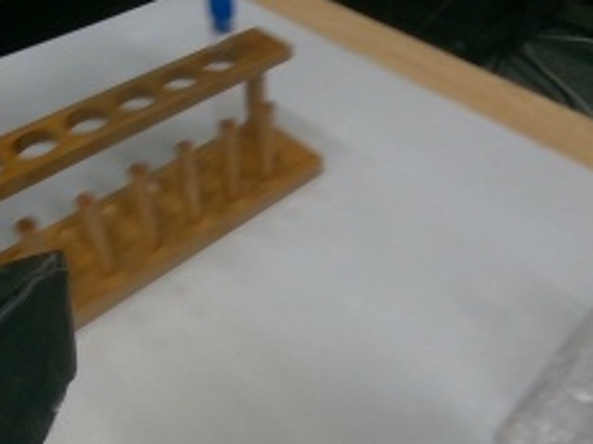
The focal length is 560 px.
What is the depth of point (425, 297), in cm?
32.3
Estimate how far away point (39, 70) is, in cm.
49.1
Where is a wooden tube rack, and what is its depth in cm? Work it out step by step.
Location: (134, 230)
Edge pixels: (71, 105), (149, 282)
Size in pixels = sqrt((149 - 71)**2 + (282 - 105)**2) = 193 px
Real size ~ 10.6 cm
Depth = focal length * real size / size in pixels = 560 * 10.6 / 193 = 30.8 cm
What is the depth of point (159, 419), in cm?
26.9
